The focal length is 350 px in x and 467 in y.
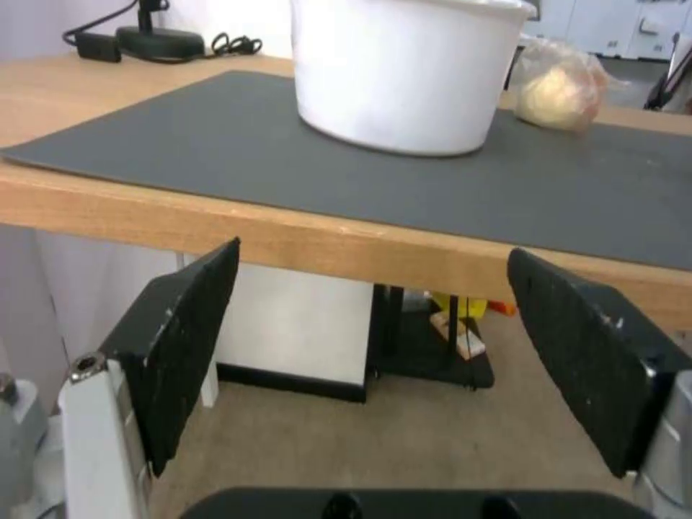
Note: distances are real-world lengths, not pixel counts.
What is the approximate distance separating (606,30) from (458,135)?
2.986 meters

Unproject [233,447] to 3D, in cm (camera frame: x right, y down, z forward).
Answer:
(-31.0, 39.6, 98.6)

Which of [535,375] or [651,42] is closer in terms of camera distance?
[535,375]

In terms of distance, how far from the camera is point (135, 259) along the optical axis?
38.88 inches

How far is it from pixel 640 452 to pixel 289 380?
1125 millimetres

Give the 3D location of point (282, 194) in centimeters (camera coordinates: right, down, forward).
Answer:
(-3.8, -3.1, 22.0)

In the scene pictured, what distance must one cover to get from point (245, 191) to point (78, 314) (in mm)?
1146

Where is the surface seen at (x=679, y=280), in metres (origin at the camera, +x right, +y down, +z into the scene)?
(0.186, 0.009, 0.191)

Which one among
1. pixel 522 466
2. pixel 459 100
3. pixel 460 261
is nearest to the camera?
pixel 460 261

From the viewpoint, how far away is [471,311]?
140.8 centimetres

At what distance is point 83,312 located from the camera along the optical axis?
1.064m

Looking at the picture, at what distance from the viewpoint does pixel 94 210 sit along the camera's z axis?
208mm

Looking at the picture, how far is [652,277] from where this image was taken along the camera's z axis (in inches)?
7.54

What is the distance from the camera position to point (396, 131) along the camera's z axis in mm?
284

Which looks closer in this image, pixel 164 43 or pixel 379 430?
pixel 164 43

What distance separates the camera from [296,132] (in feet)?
1.048

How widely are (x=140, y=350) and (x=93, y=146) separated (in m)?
0.222

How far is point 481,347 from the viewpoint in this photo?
1256 millimetres

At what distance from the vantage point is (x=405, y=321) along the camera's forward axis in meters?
1.337

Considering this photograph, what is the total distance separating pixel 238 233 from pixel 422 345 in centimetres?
112.6

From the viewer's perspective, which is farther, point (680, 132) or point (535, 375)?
point (535, 375)

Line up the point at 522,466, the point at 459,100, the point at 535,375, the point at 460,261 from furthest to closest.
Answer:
the point at 535,375, the point at 522,466, the point at 459,100, the point at 460,261

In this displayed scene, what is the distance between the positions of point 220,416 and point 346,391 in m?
0.393
